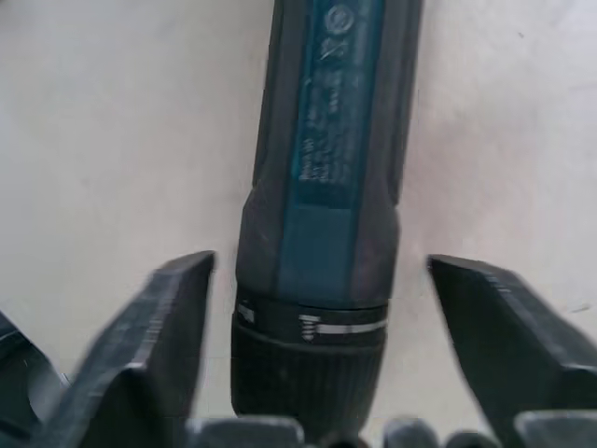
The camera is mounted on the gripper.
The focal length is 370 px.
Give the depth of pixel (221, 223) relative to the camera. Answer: About 4.3 in
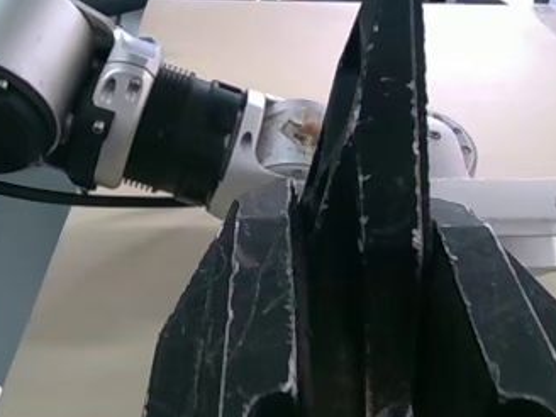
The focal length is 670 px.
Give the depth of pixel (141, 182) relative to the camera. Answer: About 10.8 in
